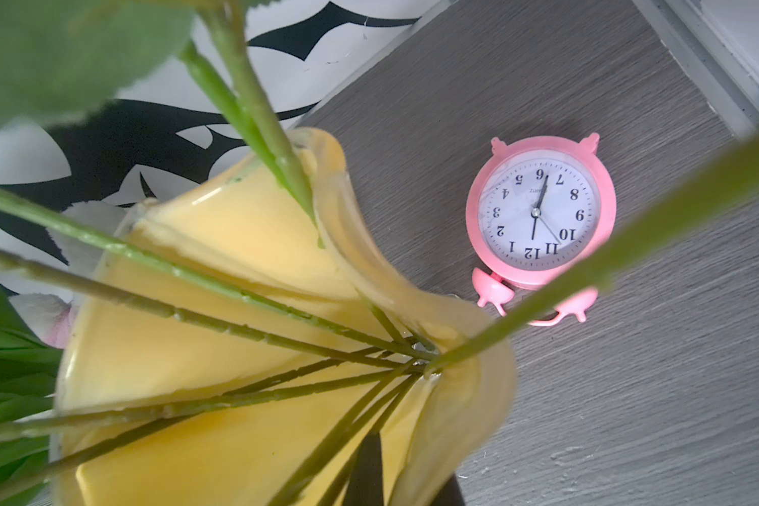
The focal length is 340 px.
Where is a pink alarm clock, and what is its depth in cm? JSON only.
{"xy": [543, 195], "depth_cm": 25.8}
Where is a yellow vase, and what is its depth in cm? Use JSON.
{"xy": [118, 503], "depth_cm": 11.2}
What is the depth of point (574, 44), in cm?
29.7
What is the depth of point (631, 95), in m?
0.273
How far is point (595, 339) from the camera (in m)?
0.259
